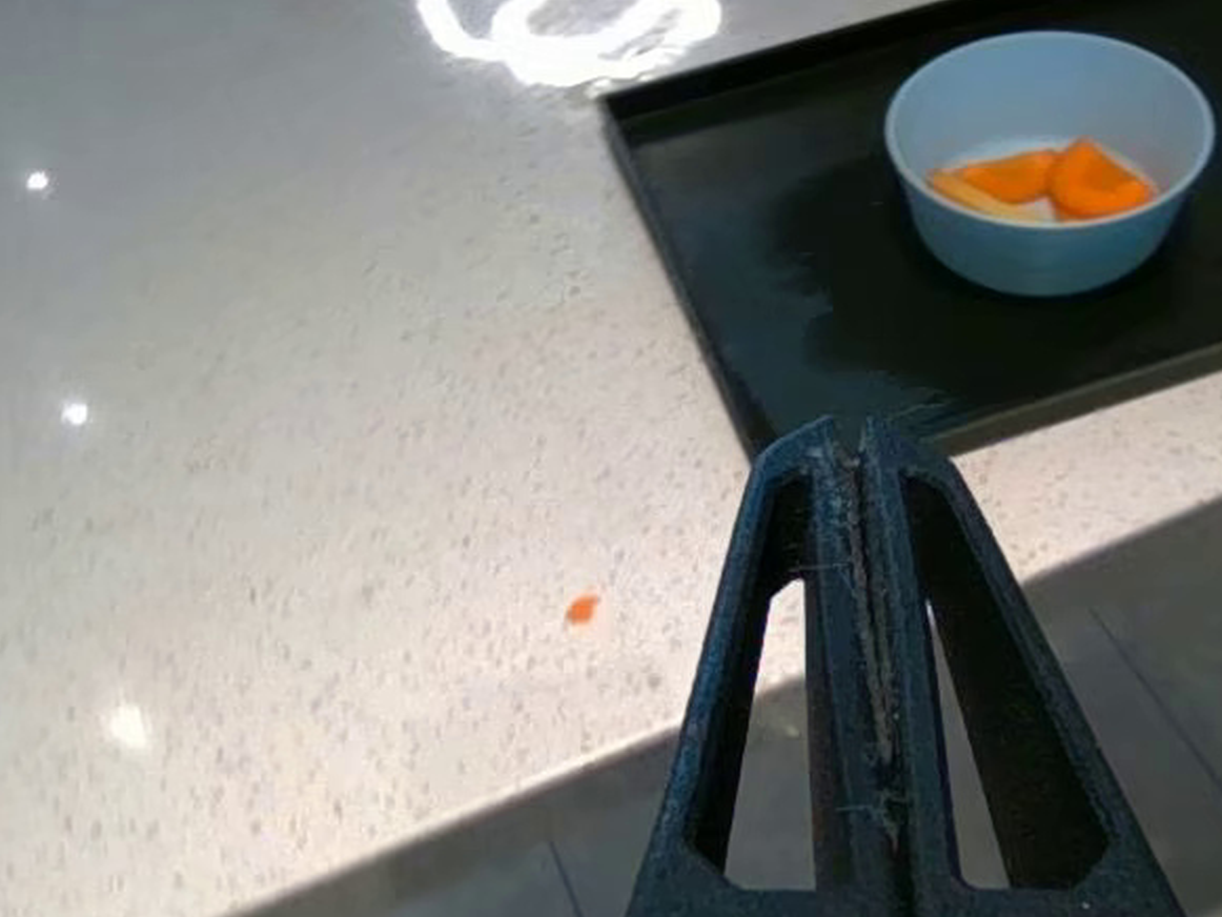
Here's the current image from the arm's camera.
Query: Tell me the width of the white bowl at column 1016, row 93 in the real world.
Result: 12.2 centimetres
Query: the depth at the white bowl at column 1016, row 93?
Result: 56.8 centimetres
